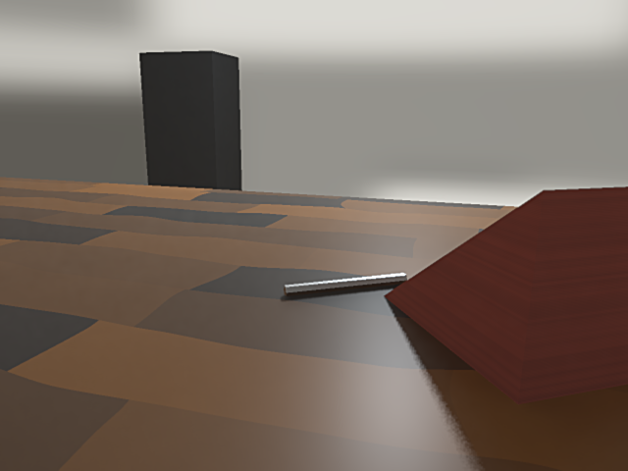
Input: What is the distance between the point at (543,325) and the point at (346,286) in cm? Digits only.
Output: 14.2
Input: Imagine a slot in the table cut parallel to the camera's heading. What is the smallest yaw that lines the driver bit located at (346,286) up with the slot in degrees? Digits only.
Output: 71
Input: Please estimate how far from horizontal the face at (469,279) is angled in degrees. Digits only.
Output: 90
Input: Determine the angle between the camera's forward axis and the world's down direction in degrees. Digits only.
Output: 76
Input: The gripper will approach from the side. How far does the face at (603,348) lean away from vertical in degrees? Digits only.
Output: 0
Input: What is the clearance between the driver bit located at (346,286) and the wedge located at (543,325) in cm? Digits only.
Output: 1.5
